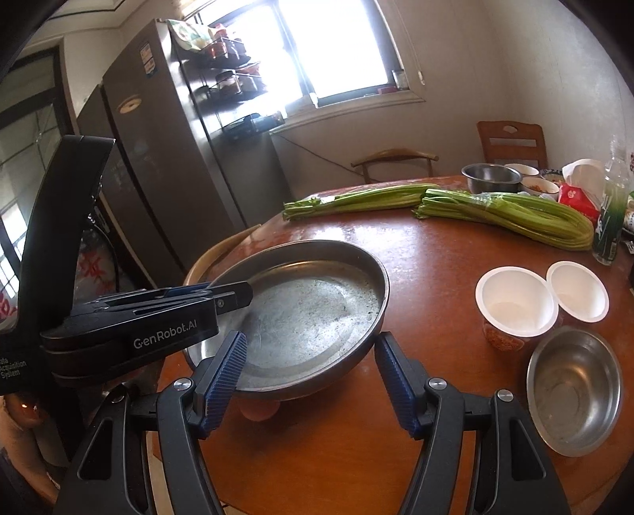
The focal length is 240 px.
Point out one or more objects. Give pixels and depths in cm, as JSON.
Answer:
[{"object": "white bowls", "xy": [515, 301], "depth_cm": 23.5}]

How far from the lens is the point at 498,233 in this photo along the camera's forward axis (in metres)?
0.365

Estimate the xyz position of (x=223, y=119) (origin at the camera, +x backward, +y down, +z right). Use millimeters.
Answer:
(-874, -670, -395)

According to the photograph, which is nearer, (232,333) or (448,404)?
(448,404)

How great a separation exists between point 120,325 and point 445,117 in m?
1.503

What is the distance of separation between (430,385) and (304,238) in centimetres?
50.8

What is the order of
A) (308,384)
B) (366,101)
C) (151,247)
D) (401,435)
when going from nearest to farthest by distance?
(308,384), (401,435), (366,101), (151,247)

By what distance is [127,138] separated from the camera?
77.6 centimetres

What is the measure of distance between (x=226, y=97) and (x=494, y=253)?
1.086m

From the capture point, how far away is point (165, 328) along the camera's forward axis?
82 millimetres

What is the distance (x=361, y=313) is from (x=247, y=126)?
1.005 metres

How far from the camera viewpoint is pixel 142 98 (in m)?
0.642

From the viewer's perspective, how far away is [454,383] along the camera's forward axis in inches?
8.17

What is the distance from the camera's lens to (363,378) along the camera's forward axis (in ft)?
0.827

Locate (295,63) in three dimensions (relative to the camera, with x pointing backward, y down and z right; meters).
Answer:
(-1.061, -1.232, -0.104)

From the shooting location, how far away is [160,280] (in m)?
1.385

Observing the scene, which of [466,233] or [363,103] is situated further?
[363,103]

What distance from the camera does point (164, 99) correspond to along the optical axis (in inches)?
25.32
